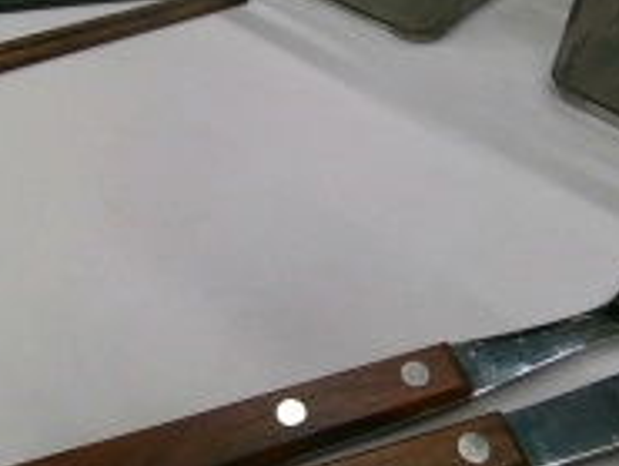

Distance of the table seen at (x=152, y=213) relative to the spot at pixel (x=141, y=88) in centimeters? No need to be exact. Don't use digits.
five centimetres
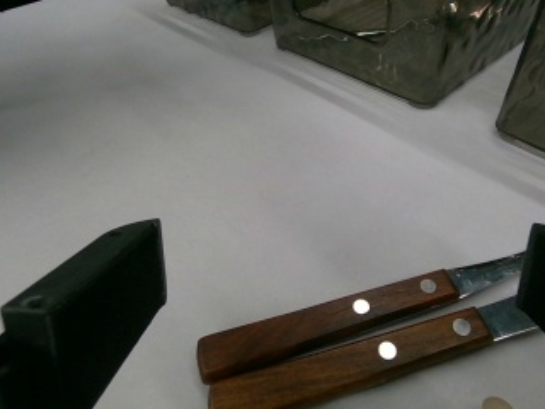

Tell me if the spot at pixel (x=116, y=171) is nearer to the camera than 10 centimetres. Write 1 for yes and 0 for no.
0
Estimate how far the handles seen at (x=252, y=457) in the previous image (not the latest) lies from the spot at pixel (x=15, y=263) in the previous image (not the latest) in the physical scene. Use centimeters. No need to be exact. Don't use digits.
eight centimetres
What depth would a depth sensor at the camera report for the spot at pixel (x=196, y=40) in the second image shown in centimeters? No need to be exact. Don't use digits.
thirty-four centimetres
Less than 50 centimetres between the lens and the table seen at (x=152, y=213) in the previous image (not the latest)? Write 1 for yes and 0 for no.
1
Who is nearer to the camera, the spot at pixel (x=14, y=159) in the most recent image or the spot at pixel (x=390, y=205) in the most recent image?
the spot at pixel (x=390, y=205) in the most recent image
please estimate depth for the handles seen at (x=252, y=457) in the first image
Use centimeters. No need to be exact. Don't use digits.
fourteen centimetres
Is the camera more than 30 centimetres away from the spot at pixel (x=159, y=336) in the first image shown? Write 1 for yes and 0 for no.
0
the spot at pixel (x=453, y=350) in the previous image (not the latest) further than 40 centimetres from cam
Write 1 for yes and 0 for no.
0
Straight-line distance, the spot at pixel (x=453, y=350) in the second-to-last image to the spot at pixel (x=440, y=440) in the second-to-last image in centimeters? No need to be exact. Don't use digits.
two centimetres
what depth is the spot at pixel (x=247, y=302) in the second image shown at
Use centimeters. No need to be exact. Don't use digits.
fifteen centimetres
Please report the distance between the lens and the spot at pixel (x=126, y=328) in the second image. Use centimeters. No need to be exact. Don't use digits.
eight centimetres
